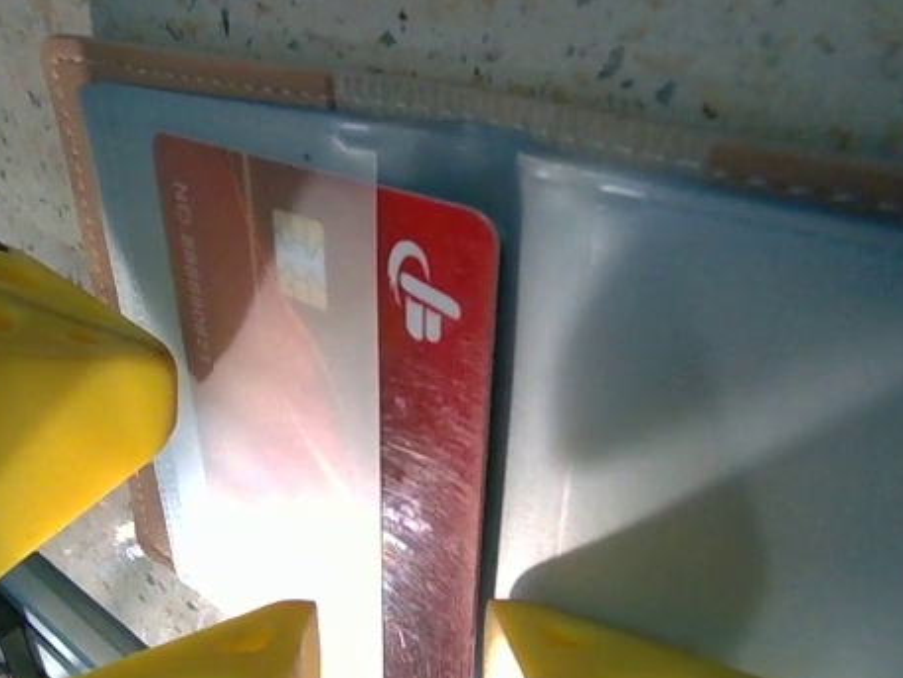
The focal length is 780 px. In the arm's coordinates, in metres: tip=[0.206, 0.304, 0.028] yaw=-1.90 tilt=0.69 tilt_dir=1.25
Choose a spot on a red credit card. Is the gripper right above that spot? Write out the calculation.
Red credit card: pixel (323, 285)
Going straight down, the gripper lands at: (442, 600)
Gap right in the image ≈ -0.017 m
Gap up in the image ≈ 0.038 m
Image right, in the arm's axes = (cos(yaw), sin(yaw)) = (cos(-1.90), sin(-1.90)) = (-0.323, -0.946)
Image up, in the arm's axes = (-sin(yaw), cos(yaw)) = (0.946, -0.323)
Move = gap right * image right + gap up * image up = -0.017 * (-0.323, -0.946) + 0.038 * (0.946, -0.323) = (0.041, 0.004) m
Goal = tip + move = (0.206, 0.304) + (0.041, 0.004) = (0.247, 0.308) m
Length of the move = sqrt(0.041^2 + 0.004^2) = 0.041 m
Lined up (within 0.02 m)? 0.041 >= 0.02, so no
